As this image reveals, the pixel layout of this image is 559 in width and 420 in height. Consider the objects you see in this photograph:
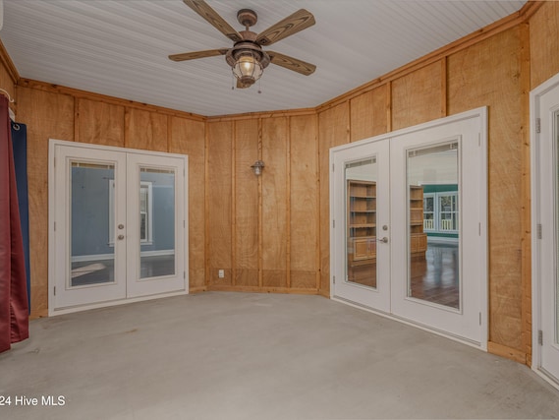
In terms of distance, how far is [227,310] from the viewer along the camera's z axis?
4.11 m

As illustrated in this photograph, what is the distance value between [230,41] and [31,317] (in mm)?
4101

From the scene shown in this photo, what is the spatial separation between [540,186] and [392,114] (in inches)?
70.9

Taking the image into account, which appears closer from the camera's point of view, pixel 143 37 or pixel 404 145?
pixel 143 37

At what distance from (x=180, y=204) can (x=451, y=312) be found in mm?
4112

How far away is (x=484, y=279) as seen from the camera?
2.75 meters

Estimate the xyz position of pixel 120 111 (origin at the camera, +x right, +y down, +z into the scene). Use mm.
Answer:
(-2358, -1459, 4539)

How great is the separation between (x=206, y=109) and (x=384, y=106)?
111 inches

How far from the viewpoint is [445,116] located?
3096 mm

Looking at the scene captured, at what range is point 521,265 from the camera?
8.25 ft

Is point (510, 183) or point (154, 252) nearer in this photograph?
point (510, 183)

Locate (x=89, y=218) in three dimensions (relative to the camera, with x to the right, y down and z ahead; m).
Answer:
(-2.65, 0.12, 4.30)

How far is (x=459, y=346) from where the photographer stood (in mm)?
2839

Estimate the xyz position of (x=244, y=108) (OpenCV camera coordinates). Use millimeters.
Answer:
(-574, -1657, 4934)

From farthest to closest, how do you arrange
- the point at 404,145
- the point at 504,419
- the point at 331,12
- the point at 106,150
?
the point at 106,150 → the point at 404,145 → the point at 331,12 → the point at 504,419

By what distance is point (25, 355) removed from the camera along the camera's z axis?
112 inches

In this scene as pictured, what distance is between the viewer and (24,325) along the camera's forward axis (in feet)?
10.3

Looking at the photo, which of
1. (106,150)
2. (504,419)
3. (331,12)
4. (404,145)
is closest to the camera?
(504,419)

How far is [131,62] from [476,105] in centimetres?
369

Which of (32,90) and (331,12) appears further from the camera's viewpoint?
(32,90)

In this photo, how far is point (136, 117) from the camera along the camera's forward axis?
4670 mm

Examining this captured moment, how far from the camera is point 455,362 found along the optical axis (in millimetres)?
2536

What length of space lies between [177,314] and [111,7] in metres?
3.38
